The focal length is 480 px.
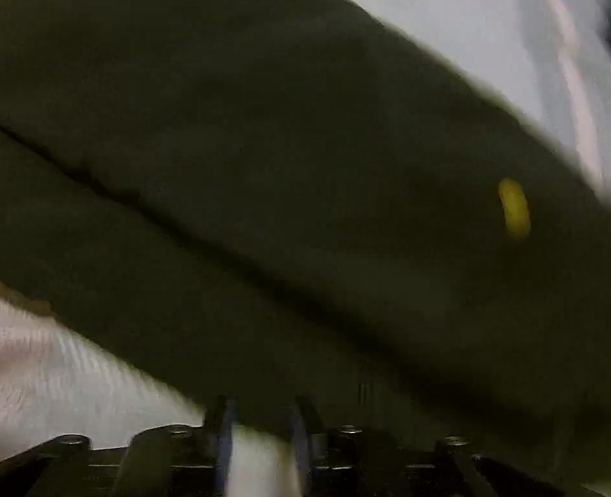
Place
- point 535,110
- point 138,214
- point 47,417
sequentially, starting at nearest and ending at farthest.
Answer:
point 47,417
point 138,214
point 535,110

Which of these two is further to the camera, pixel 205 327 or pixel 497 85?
pixel 497 85

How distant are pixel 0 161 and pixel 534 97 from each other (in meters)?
0.322

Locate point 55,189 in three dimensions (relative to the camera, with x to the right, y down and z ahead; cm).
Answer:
(-10.6, -2.7, 18.5)

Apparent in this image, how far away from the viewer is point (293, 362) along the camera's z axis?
17.2 centimetres

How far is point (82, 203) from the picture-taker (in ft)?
0.605

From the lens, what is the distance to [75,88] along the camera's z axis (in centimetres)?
20.4

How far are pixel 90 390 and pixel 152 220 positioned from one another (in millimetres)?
72

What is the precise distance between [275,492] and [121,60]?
0.677ft

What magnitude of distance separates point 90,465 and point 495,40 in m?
0.365

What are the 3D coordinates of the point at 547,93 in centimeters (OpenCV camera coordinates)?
(17.4, -11.4, 30.2)

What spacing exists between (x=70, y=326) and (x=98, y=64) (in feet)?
0.430

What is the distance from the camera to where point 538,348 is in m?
0.193

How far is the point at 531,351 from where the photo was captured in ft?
0.629

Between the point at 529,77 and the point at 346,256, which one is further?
the point at 529,77

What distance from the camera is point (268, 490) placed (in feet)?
0.510

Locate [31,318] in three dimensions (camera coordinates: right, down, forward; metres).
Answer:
(-0.104, 0.025, 0.161)

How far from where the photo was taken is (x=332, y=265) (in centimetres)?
18.9

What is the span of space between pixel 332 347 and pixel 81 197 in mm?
120

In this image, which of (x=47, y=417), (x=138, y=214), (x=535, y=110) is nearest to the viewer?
(x=47, y=417)

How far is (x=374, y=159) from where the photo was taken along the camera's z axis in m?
0.215

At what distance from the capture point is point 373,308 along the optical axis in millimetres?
184

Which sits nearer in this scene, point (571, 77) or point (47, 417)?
point (47, 417)
